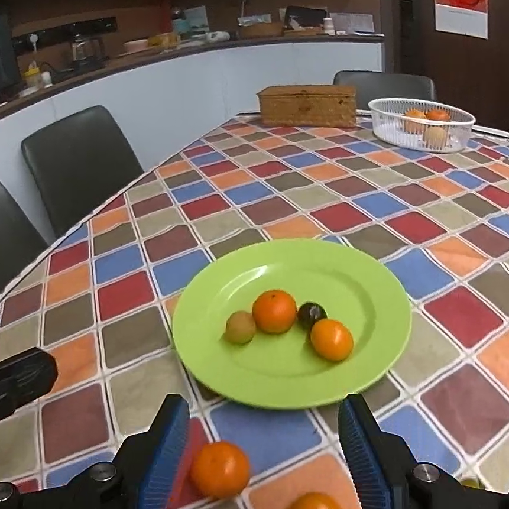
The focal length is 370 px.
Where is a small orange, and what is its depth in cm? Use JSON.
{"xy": [332, 340], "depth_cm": 28.7}
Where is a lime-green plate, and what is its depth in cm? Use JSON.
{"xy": [273, 372], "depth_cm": 29.6}
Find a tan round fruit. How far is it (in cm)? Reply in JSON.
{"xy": [240, 327], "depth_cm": 30.9}
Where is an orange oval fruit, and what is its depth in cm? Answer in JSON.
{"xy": [220, 471], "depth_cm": 21.0}
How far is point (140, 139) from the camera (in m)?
1.316
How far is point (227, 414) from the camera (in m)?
0.277
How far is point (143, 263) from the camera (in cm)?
44.9
